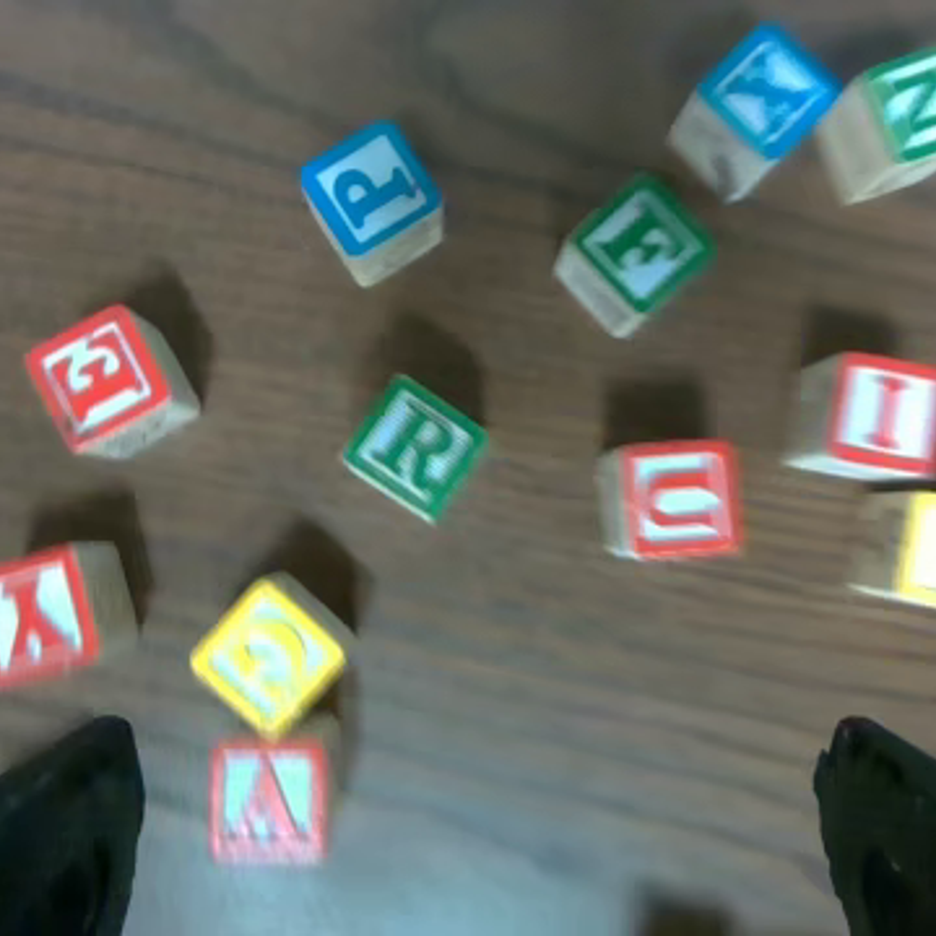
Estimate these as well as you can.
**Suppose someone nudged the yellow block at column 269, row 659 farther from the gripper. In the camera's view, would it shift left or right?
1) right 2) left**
2

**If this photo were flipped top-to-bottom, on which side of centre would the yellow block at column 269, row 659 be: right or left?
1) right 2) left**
2

